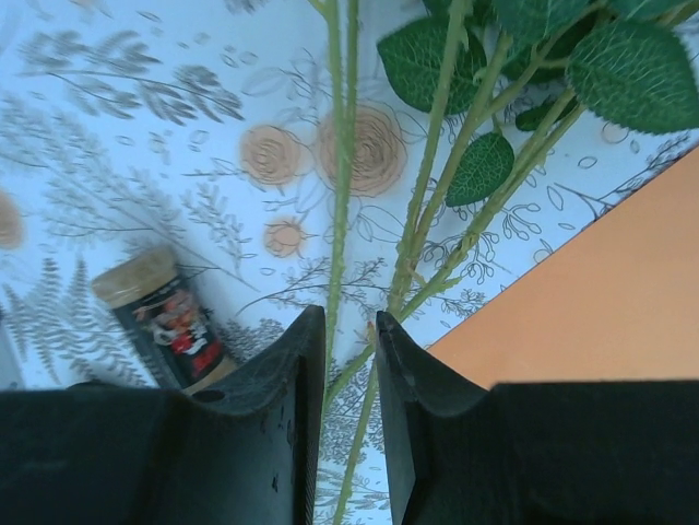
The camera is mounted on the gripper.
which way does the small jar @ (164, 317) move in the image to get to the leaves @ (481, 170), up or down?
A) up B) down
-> A) up
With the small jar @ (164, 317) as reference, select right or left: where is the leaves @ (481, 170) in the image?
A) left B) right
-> B) right
